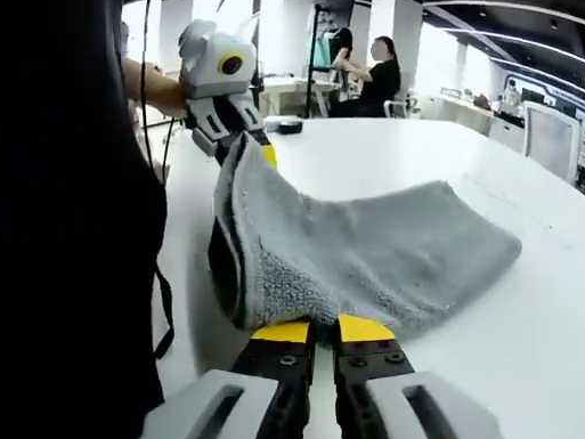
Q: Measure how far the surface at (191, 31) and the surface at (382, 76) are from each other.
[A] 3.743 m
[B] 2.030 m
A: B
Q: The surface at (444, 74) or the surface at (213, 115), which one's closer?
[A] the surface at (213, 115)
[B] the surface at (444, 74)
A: A
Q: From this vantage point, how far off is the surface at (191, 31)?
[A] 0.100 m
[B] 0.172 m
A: B
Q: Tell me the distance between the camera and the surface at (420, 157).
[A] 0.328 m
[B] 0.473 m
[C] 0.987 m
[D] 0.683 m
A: B
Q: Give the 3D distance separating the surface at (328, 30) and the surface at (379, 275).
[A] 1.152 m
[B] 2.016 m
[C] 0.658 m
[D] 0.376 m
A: B
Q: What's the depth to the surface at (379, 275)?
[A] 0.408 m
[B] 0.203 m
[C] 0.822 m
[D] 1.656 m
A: B
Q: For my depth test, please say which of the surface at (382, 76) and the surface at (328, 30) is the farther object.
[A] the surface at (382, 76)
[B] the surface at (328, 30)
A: A
